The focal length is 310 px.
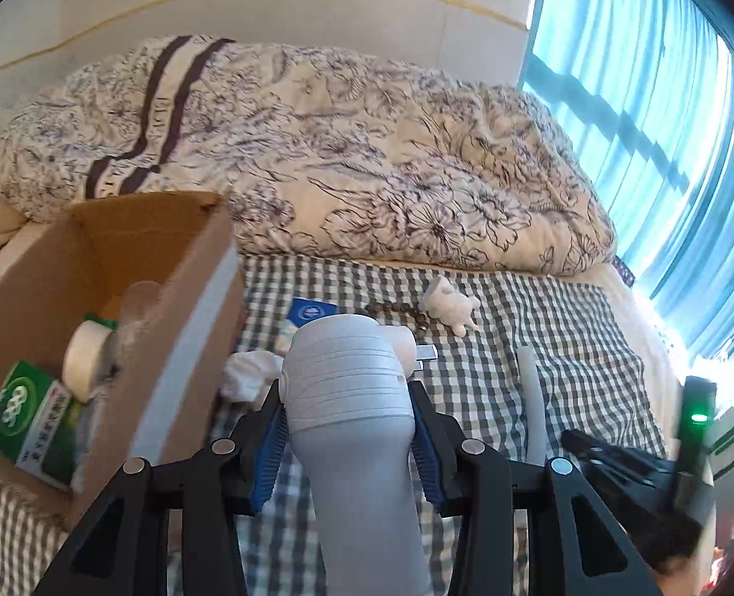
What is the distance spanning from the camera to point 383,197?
0.41 metres

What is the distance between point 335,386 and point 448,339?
29.3 cm

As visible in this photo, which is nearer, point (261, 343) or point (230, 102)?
point (261, 343)

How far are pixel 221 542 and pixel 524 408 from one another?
33.3 cm

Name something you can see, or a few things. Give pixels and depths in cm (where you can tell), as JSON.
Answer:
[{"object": "grey ribbed bottle-like cylinder", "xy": [354, 428], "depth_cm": 8.6}, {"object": "open cardboard box", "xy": [192, 317], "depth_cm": 18.6}, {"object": "green carton", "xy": [31, 418]}, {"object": "bunched floral duvet", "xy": [308, 141], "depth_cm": 51.2}]

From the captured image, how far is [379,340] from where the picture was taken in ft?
0.34

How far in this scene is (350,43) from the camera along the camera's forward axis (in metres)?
0.82

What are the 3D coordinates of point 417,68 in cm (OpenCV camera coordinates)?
(13.0, -54.6, 58.6)

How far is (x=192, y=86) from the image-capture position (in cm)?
48.7

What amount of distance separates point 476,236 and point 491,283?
7.2cm

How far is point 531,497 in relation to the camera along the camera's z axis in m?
0.06

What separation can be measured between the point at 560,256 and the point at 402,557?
499 mm

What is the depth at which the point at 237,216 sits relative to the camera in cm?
38.6

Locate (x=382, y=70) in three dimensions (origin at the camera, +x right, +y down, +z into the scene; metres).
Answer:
(0.044, -0.513, 0.564)

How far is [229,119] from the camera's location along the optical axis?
52.8cm

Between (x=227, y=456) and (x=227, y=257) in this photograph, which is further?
(x=227, y=257)

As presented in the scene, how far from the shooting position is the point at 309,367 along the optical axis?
95 millimetres

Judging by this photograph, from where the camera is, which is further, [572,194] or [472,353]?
[572,194]
